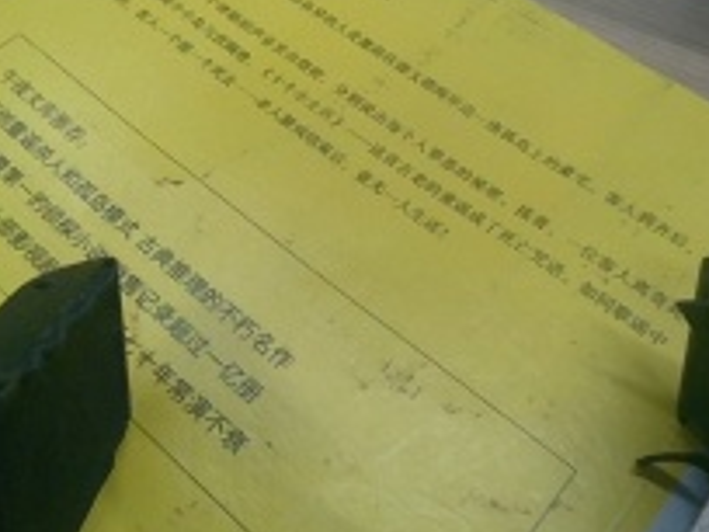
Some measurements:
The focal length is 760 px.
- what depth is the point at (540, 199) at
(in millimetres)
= 121
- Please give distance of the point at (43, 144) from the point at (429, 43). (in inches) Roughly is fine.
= 3
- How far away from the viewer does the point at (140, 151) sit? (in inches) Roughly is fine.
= 5
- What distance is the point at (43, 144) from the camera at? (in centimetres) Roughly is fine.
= 12
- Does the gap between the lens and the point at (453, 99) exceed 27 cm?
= Nope
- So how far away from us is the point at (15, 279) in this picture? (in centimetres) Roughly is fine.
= 10
